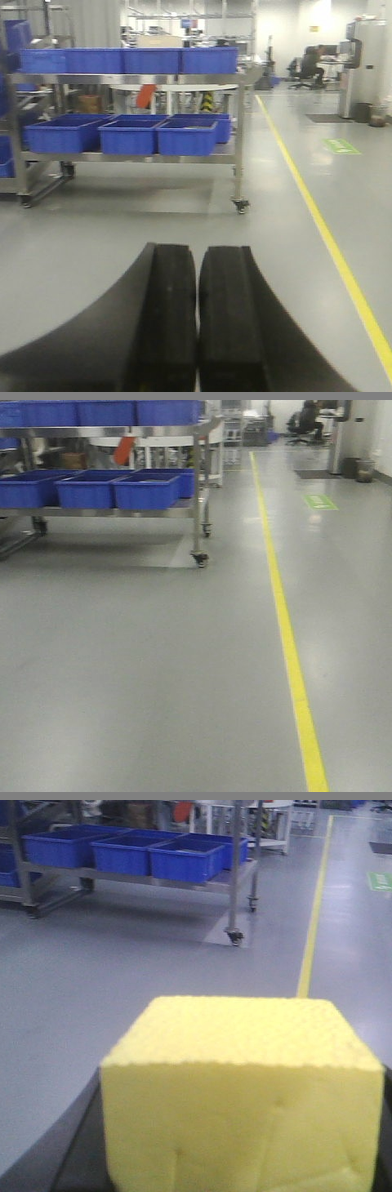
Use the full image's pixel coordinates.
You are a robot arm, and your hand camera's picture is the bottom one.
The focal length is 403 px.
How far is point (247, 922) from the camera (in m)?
2.911
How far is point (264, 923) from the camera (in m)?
2.892
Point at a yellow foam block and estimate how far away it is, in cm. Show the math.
Position in the image: (243, 1111)
Endpoints: (102, 1094), (382, 1094)
Size in the image = 382 - 102 = 280 px
True size ≈ 5.3 cm
Depth = focal length * true size / size in the image = 403 * 5.3 / 280 = 7.6 cm
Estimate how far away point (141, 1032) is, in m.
0.086
